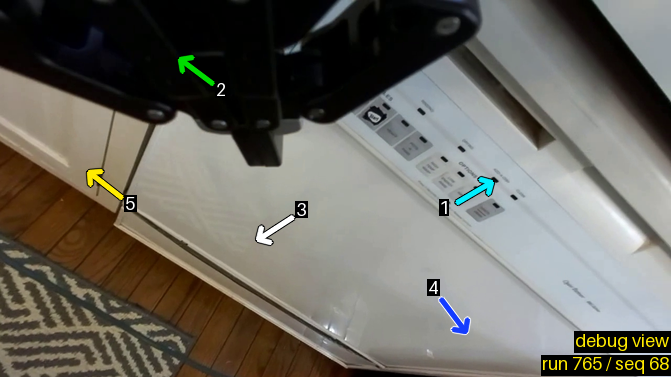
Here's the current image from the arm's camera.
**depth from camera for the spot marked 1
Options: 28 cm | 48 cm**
28 cm

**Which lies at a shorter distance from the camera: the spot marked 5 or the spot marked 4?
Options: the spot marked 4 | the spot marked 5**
the spot marked 4

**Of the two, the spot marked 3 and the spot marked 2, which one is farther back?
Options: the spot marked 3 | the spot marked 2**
the spot marked 3

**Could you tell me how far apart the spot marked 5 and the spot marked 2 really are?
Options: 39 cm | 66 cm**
66 cm

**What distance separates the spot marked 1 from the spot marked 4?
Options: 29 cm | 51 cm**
29 cm

